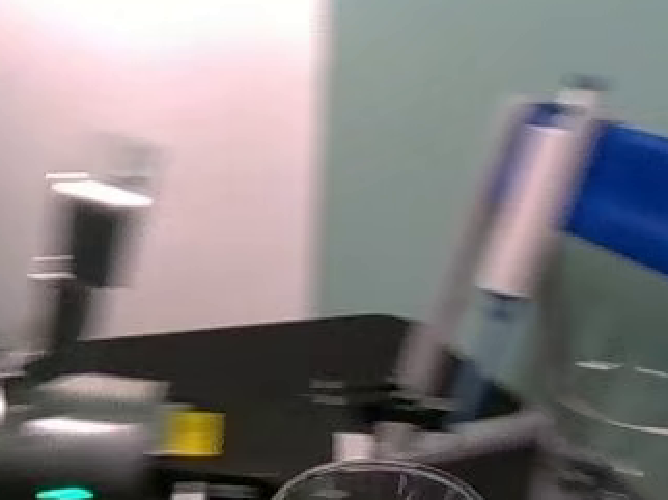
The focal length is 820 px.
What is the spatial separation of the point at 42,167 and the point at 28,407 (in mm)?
709

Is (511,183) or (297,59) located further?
(297,59)

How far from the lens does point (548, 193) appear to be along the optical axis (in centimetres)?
48.8

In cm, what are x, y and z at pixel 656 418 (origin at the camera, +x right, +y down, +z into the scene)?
(20.6, 10.8, 51.4)

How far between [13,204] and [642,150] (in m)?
0.782

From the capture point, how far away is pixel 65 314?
30.3cm

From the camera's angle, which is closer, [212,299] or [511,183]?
[511,183]

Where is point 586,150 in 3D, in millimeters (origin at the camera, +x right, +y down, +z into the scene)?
(149, -59, 488)

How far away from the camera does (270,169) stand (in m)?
1.110

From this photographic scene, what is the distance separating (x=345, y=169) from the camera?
104.7cm

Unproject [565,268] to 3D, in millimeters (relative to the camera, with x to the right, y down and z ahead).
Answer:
(189, 16, 667)

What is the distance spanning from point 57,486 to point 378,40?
697mm

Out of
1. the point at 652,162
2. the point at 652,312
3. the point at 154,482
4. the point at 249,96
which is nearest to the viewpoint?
the point at 154,482

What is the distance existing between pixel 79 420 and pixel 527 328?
0.459 metres

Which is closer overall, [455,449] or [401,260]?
[455,449]

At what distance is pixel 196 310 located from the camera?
1136 mm

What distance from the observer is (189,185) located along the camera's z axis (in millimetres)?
1076

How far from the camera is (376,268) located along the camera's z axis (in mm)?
987

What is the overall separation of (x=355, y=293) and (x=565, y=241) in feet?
1.378

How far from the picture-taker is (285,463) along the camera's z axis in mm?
369

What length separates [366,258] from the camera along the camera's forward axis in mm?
1016

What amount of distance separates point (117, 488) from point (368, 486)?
0.719ft

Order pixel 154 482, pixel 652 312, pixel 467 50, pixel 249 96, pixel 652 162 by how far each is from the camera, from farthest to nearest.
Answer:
1. pixel 249 96
2. pixel 467 50
3. pixel 652 312
4. pixel 652 162
5. pixel 154 482
